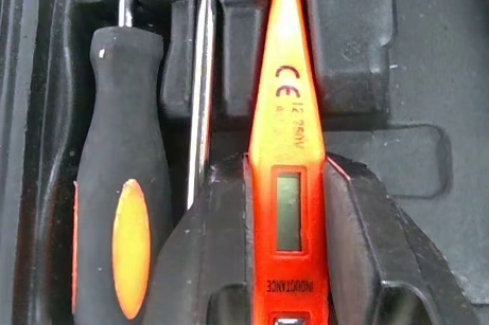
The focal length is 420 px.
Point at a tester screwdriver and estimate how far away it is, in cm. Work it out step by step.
Position in the image: (286, 156)
Edges: (251, 176), (323, 175)
Span in pixels = √((323 − 251)² + (176 − 175)²) = 72 px
Physical span ≈ 1.5 cm
Depth = focal length × physical span / span in pixels = 420 × 1.5 / 72 = 8.8 cm
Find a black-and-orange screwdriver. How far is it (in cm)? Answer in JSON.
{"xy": [117, 238], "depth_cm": 9.2}
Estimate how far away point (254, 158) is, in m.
0.09
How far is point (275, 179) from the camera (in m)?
0.09
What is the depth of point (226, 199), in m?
0.08
